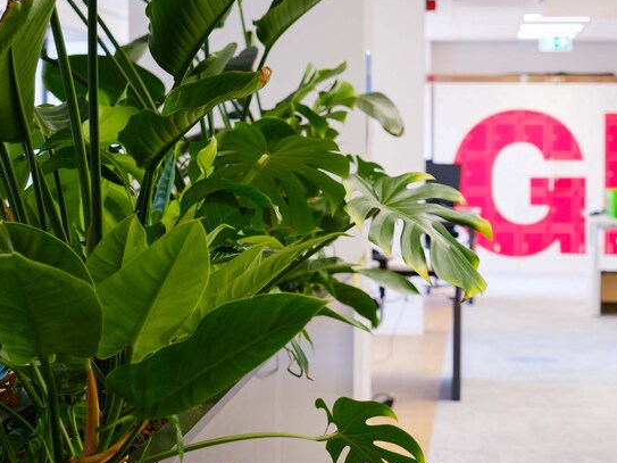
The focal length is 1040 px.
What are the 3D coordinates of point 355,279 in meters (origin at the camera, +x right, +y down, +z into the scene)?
(0.15, 0.15, 3.29)

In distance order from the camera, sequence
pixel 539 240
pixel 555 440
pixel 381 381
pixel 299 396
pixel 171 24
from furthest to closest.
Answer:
pixel 539 240 > pixel 381 381 > pixel 555 440 > pixel 299 396 > pixel 171 24

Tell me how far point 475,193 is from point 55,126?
1177 cm

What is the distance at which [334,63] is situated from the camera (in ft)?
16.9

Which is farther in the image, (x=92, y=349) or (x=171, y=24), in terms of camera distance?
(x=171, y=24)

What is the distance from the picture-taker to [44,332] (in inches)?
35.4

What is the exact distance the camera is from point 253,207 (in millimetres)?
1862

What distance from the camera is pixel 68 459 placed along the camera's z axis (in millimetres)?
1152

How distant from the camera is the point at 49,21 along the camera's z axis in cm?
102

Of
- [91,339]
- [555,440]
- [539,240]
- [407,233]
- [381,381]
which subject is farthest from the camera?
[539,240]

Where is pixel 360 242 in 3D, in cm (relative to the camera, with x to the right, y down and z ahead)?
(27, 6, 539)

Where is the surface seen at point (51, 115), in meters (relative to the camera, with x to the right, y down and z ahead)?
(-0.41, -0.18, 1.67)

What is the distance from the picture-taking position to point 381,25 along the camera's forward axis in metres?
9.16

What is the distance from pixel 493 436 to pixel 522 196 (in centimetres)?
806

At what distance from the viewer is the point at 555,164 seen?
13033 mm

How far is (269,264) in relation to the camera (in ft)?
3.80

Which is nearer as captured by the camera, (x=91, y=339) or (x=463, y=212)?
(x=91, y=339)

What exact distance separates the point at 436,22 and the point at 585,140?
2.68m

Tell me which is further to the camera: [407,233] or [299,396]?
[299,396]

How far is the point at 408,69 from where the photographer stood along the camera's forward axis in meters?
8.84

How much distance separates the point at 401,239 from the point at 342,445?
1.12 feet

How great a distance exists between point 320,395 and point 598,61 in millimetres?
11963

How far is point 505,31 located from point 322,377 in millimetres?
10602
